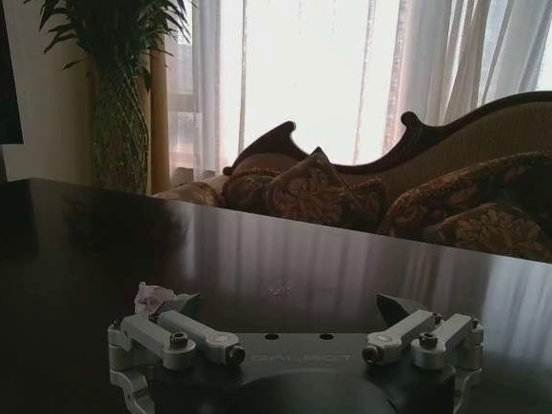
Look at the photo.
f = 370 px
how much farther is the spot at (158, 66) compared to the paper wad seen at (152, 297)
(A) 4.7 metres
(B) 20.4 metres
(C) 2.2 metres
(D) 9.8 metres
C
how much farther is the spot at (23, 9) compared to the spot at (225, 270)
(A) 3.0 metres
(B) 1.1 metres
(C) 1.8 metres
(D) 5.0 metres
C
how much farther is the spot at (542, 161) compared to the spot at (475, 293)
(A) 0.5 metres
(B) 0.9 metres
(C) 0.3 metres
B
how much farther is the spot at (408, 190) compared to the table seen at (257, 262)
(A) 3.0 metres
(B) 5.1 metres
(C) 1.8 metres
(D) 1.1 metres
D
